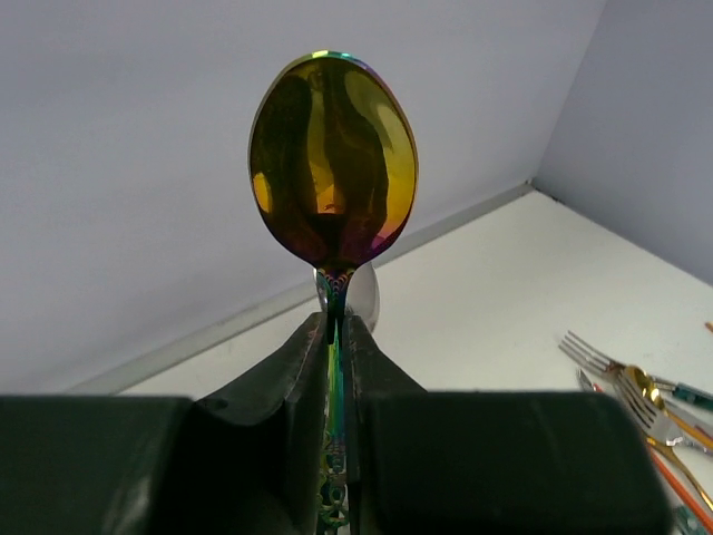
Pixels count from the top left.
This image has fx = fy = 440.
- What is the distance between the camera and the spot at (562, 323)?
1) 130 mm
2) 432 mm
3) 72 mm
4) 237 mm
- 2
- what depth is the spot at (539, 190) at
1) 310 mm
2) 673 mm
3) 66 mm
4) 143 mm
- 2
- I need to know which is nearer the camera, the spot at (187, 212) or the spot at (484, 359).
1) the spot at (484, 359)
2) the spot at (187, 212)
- 2
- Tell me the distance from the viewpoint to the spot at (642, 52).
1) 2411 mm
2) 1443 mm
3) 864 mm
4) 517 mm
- 4
